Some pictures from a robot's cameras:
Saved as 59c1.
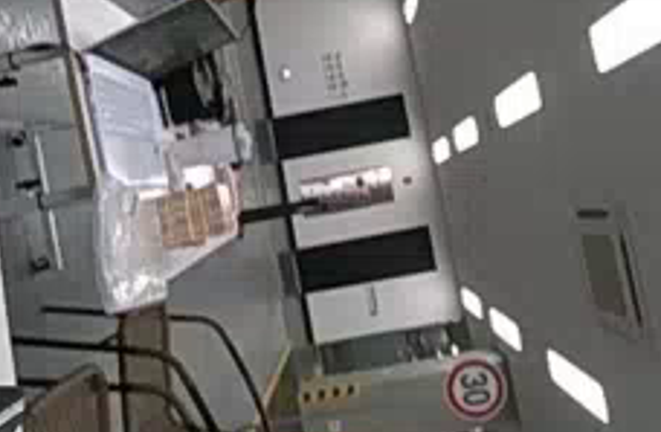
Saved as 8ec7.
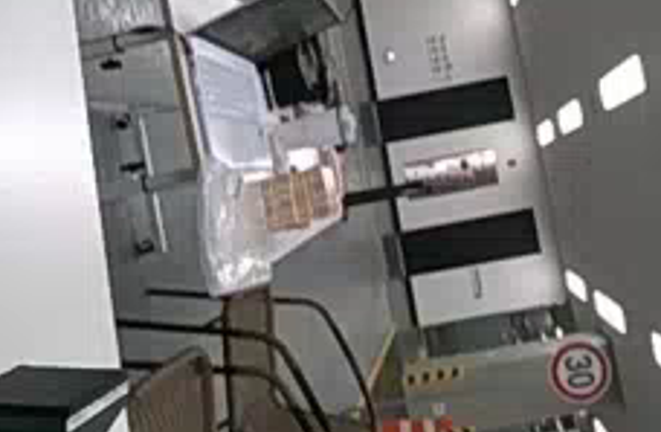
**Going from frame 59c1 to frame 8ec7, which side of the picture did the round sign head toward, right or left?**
right

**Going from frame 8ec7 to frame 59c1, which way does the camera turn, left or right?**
right

